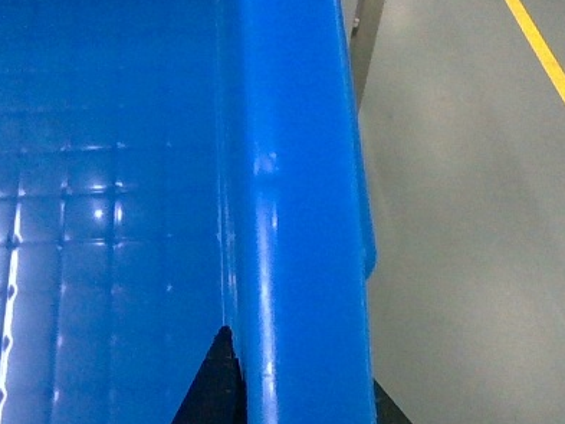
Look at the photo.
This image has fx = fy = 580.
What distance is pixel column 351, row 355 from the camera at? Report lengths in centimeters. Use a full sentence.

Measured from the camera, pixel column 351, row 355 is 7.3 centimetres away.

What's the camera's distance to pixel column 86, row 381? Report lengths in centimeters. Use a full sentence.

The image puts pixel column 86, row 381 at a depth of 21.3 centimetres.

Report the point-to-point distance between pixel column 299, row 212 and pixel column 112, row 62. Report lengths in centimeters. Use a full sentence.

Measured point to point, pixel column 299, row 212 and pixel column 112, row 62 are 21.6 centimetres apart.

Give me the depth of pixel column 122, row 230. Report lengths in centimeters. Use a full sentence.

From the viewpoint of this photo, pixel column 122, row 230 is 23.5 centimetres away.

